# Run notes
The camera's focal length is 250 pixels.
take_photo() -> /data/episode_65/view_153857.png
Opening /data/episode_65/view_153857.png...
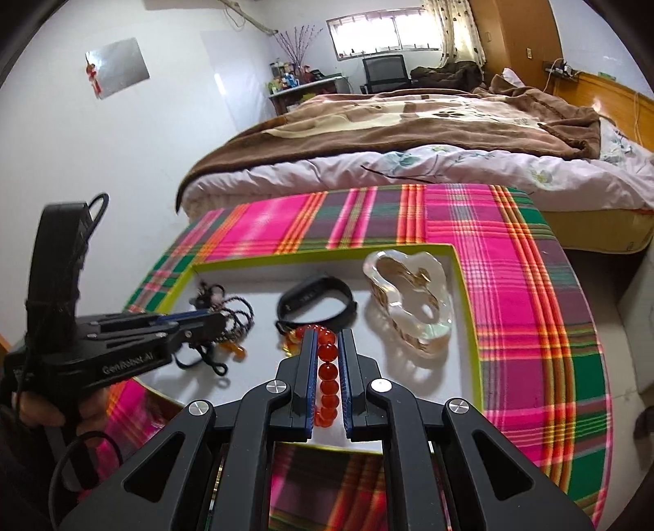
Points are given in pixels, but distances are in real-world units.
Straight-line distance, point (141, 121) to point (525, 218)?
approx. 176.7cm

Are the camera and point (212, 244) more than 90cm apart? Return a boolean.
false

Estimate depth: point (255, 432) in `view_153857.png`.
approx. 5.7cm

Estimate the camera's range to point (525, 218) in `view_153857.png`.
approx. 22.5cm

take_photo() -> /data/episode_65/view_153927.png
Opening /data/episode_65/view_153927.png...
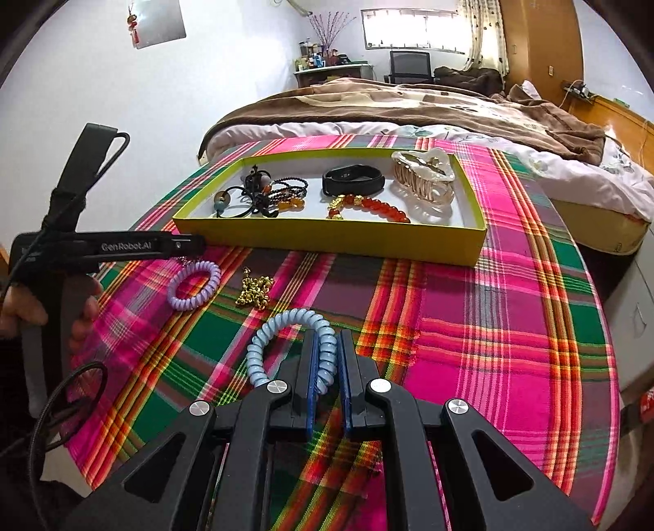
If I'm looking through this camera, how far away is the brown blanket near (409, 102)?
approx. 86.0cm

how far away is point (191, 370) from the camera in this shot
approx. 13.9cm

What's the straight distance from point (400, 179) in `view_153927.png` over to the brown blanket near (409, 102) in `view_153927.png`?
approx. 93.2cm

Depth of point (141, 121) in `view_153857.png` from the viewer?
approx. 99.4cm

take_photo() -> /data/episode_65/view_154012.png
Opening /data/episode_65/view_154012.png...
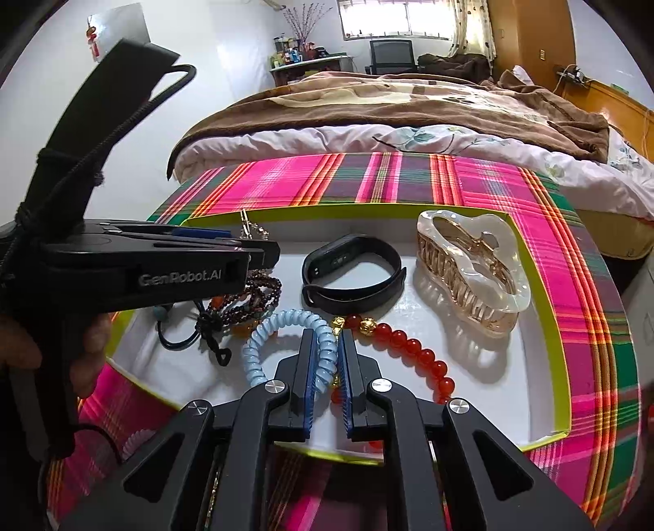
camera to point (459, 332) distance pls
approx. 12.9cm

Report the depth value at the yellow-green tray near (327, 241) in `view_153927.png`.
approx. 18.6cm

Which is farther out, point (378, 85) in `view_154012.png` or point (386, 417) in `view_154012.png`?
point (378, 85) in `view_154012.png`

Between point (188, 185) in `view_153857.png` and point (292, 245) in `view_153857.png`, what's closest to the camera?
point (292, 245) in `view_153857.png`

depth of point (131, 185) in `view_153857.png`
approx. 104.9cm

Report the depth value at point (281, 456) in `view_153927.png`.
approx. 10.0cm

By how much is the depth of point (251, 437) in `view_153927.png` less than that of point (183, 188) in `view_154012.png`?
31.2cm

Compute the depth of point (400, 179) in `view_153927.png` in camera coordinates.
approx. 24.6cm

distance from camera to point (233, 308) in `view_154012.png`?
approx. 15.5cm

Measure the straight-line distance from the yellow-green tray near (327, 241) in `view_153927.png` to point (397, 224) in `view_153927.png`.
approx. 5.5cm

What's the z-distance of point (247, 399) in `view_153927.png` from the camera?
approx. 7.0cm

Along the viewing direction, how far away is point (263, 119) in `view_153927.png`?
approx. 74.9cm

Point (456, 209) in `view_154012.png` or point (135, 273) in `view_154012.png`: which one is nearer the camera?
point (135, 273) in `view_154012.png`

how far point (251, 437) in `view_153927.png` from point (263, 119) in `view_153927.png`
approx. 93.2cm

